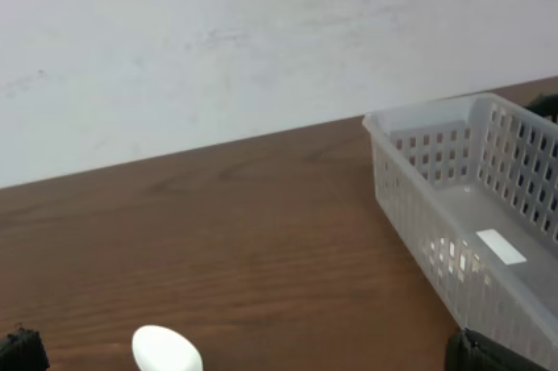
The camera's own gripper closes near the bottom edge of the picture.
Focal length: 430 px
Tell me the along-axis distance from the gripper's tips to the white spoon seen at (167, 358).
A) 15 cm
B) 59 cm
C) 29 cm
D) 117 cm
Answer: A
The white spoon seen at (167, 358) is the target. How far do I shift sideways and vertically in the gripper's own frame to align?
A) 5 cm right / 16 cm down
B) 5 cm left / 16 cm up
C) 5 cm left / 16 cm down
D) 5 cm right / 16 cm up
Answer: C
